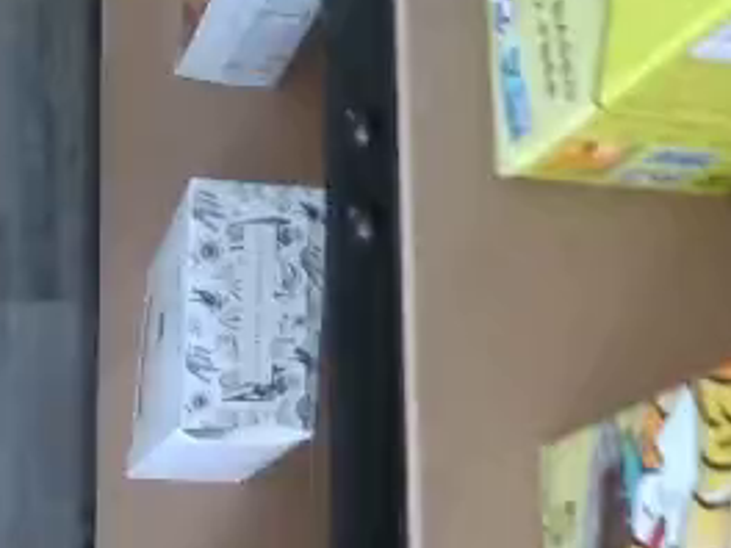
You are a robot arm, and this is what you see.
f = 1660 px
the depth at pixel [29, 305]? 104.1 cm
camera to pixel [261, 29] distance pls 91.9 cm
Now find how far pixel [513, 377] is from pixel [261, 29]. 63.2 cm
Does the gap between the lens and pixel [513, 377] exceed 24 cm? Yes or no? yes
